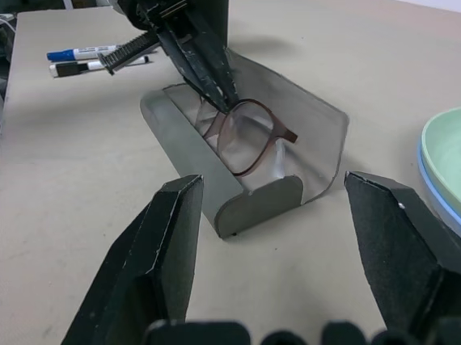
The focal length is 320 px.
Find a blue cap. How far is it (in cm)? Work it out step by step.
Location: (66, 54)
Edges: (47, 57), (73, 54)
Apparent size = sqrt((73 - 47)**2 + (57 - 54)**2) = 26 px
Actual size ~ 2.8 cm
Depth = focal length * actual size / apparent size = 320 * 2.8 / 26 = 34.5 cm
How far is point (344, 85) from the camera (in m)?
0.336
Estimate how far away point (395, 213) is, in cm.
7.3
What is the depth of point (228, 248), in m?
0.170
